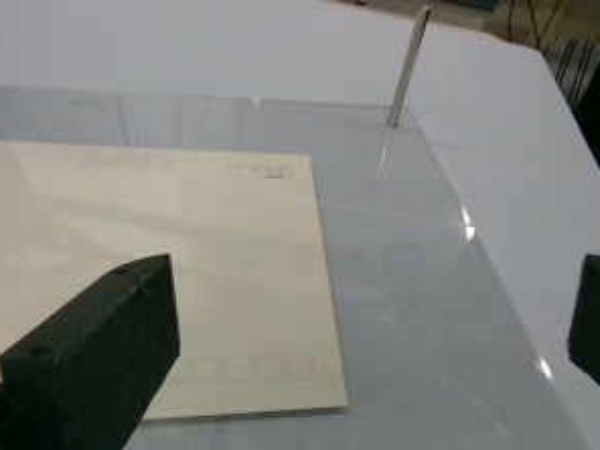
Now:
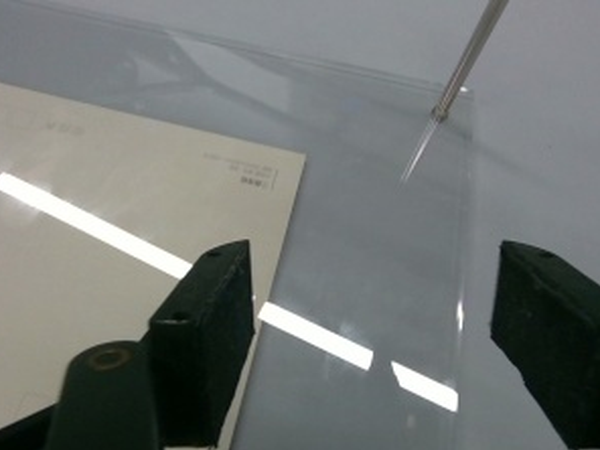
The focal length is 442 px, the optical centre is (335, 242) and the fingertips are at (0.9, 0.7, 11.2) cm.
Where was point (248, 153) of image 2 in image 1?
[262, 160]
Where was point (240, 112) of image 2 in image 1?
[244, 137]
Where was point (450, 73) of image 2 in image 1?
[393, 94]
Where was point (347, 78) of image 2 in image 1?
[314, 110]
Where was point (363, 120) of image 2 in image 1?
[339, 133]
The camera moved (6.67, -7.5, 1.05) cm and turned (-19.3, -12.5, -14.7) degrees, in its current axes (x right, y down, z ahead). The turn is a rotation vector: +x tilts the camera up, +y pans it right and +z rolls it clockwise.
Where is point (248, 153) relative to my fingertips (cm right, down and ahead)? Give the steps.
Same point in image 1: (262, 160)
Lens distortion: small
Without the rotation = (262, 160) rotated by (19.3, 12.5, 14.7) degrees = (403, -15)
Disparity in y = -15 − 153 = -168 px
Pixels from centre = -15 − 242 = -257 px
Depth = (focal length × move down − pixels from centre × move ahead) / disparity = (442 × (-7.5) − (-257) × 1.05) / (-168) = (-3315 − (-269.85)) / (-168) = -3045.15 / (-168) = 18.1 cm
Right of the camera = (x − centre x) × depth / focal length = (248 − 335) × 18.1 / 442 = -3.6 cm
Down from the camera = (y − centre y) × depth / focal length = (153 − 242) × 18.1 / 442 = -3.6 cm
From the fingertips = (right, down, depth) − fingertips = (-3.6, -3.6, 18.1) − (0.9, 0.7, 11.2) = (-4.5, -4.3, 6.9) cm
Is that point where the fingertips would close? no
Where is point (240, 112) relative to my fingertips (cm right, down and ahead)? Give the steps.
Same point in image 1: (244, 137)
Lens distortion: small
Without the rotation = (244, 137) rotated by (19.3, 12.5, 14.7) degrees = (390, -48)
Disparity in y = -48 − 112 = -160 px
Pixels from centre = -48 − 242 = -290 px
Depth = (focal length × move down − pixels from centre × move ahead) / disparity = (442 × (-7.5) − (-290) × 1.05) / (-160) = (-3315 − (-304.5)) / (-160) = -3010.5 / (-160) = 18.8 cm
Right of the camera = (x − centre x) × depth / focal length = (240 − 335) × 18.8 / 442 = -4.0 cm
Down from the camera = (y − centre y) × depth / focal length = (112 − 242) × 18.8 / 442 = -5.5 cm
From the fingertips = (right, down, depth) − fingertips = (-4.0, -5.5, 18.8) − (0.9, 0.7, 11.2) = (-4.9, -6.2, 7.6) cm
Is that point where the fingertips would close? no
